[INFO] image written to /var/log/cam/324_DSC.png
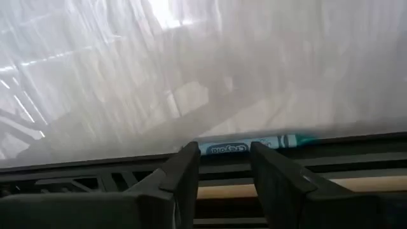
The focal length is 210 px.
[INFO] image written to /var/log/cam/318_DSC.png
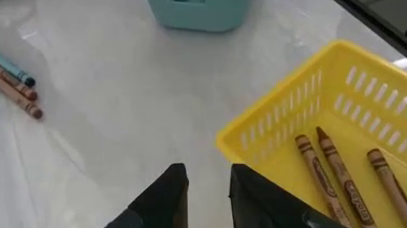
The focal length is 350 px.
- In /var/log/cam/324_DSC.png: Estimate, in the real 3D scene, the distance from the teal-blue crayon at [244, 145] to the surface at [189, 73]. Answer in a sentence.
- The real-world distance between the teal-blue crayon at [244, 145] and the surface at [189, 73] is approximately 47 mm.
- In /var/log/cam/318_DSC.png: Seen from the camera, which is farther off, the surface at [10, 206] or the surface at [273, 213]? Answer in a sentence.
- Comparing how far the surface at [10, 206] and the surface at [273, 213] are from the camera, the farther is the surface at [10, 206].
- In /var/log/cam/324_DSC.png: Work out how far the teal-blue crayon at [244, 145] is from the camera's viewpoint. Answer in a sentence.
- From where the picture was taken, the teal-blue crayon at [244, 145] is about 109 mm away.
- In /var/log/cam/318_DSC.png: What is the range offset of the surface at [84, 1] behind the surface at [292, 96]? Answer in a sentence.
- Compared with the surface at [292, 96], the surface at [84, 1] is farther from the lens by 157 mm.
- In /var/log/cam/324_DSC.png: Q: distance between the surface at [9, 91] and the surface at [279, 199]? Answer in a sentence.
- The vector from the surface at [9, 91] to the surface at [279, 199] has a length of 150 mm.
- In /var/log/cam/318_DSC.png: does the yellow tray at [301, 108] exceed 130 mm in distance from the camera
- Yep
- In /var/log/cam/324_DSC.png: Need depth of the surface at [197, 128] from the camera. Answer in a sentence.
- As far as I can tell, the surface at [197, 128] is 111 mm from the camera.
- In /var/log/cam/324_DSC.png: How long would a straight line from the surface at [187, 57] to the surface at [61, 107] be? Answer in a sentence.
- The actual distance between the surface at [187, 57] and the surface at [61, 107] is close to 81 mm.
